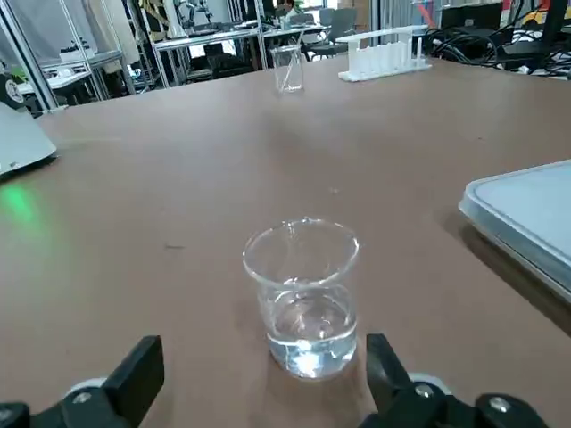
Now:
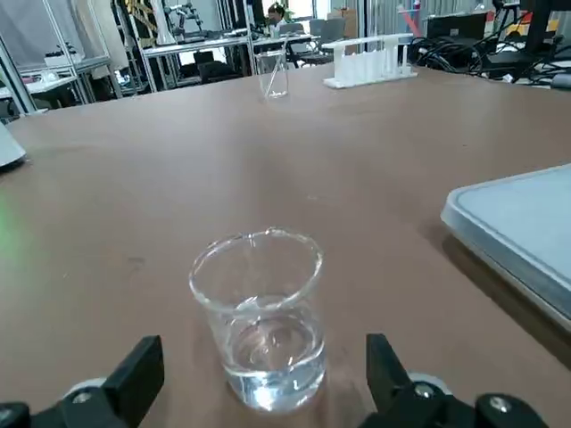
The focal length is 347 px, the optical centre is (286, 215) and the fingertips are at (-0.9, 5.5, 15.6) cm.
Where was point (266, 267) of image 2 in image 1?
[304, 252]
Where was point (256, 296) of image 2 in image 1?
[296, 277]
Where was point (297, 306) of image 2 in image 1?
[333, 286]
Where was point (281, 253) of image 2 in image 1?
[318, 239]
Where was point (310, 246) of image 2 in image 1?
[346, 233]
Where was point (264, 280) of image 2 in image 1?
[303, 263]
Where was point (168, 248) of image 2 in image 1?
[201, 236]
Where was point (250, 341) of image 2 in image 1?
[289, 316]
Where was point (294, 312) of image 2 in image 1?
[329, 292]
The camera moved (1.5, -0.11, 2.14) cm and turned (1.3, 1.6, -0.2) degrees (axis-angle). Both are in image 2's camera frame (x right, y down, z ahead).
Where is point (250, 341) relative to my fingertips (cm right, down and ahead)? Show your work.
Match in image 1: (289, 316)
Lens distortion: small
With the camera's turn undone = (289, 316) rotated by (-1.3, -1.6, 0.2) degrees = (279, 325)
Disparity in x = 279 - 250 = 29 px
Pixels from centre = 279 - 286 = -7 px
Depth = (focal length × move right - pixels from centre × move ahead) / disparity = (347 × 1.5 - (-7) × 2.14) / 29 = (520.5 - (-14.98)) / 29 = 535.48 / 29 = 18.5 cm
Right of the camera = (x - centre x) × depth / focal length = (250 - 286) × 18.5 / 347 = -1.9 cm
Down from the camera = (y - centre y) × depth / focal length = (341 - 215) × 18.5 / 347 = 6.7 cm
Offset = (right, down, depth) - fingertips = (-1.9, 6.7, 18.5) - (-0.9, 5.5, 15.6) = (-1.0, 1.2, 2.9) cm
Between the fingers? no
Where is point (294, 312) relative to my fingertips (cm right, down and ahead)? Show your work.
Match in image 1: (329, 292)
Lens distortion: small
With the camera's turn undone = (329, 292) rotated by (-1.3, -1.6, 0.2) degrees = (319, 300)
Disparity in x = 319 - 294 = 25 px
Pixels from centre = 319 - 286 = 33 px
Depth = (focal length × move right - pixels from centre × move ahead) / disparity = (347 × 1.5 - 33 × 2.14) / 25 = (520.5 - 70.62) / 25 = 449.88 / 25 = 18.0 cm
Right of the camera = (x - centre x) × depth / focal length = (294 - 286) × 18.0 / 347 = 0.4 cm
Down from the camera = (y - centre y) × depth / focal length = (312 - 215) × 18.0 / 347 = 5.0 cm
Offset = (right, down, depth) - fingertips = (0.4, 5.0, 18.0) - (-0.9, 5.5, 15.6) = (1.3, -0.5, 2.4) cm
Between the fingers? no
